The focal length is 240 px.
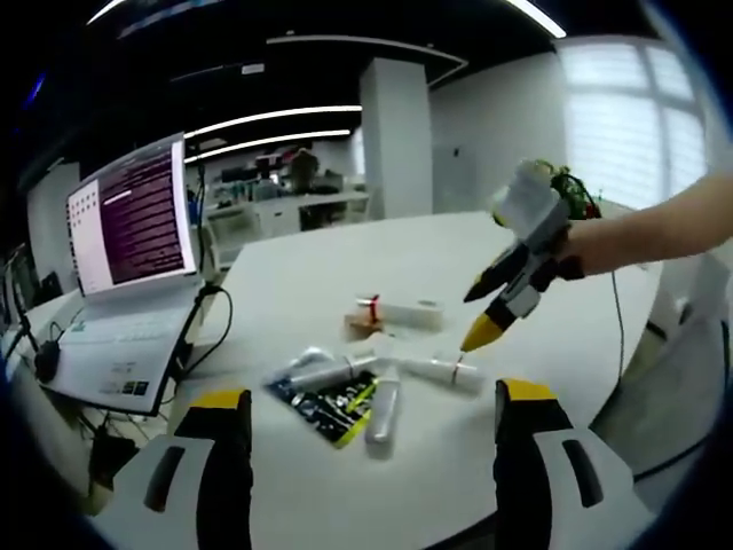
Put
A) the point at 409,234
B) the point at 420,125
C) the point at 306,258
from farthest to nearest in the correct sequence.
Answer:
the point at 420,125 → the point at 409,234 → the point at 306,258

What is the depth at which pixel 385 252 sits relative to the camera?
0.80 meters

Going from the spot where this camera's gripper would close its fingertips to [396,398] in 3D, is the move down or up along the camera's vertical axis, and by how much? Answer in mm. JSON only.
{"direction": "down", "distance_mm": 97}

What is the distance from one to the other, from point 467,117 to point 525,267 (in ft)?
11.90

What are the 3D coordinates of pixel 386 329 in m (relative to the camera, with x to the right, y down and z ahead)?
(0.027, 0.099, 0.425)

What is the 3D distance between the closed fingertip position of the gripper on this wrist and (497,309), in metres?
0.16

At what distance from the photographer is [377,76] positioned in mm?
2283

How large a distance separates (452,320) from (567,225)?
28.6 centimetres

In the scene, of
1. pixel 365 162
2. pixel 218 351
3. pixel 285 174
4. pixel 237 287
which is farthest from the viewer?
pixel 285 174

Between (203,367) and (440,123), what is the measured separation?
13.976ft

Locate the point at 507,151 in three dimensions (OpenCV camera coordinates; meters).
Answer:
(1.685, -1.502, 2.392)

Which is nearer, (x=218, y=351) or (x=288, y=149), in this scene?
(x=218, y=351)

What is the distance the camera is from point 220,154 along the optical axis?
14.892 ft

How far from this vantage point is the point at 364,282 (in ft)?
1.98

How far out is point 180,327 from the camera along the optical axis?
0.765 ft

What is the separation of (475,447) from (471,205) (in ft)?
11.67

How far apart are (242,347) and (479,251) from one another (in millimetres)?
729

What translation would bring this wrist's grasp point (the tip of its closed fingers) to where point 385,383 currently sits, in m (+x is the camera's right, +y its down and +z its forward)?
(0.020, 0.083, 0.151)

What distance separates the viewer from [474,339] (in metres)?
0.22

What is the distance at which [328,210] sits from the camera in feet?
11.55

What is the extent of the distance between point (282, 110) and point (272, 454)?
211.85 inches

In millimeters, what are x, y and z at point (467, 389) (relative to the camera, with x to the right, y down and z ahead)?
(130, 155, 283)

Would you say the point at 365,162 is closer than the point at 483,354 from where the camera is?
No

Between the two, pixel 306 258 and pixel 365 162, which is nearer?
pixel 306 258

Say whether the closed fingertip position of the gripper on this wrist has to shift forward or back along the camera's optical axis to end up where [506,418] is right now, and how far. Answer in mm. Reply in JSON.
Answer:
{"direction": "back", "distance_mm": 51}

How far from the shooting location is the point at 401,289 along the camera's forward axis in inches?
21.91

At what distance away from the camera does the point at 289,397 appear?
28.4cm
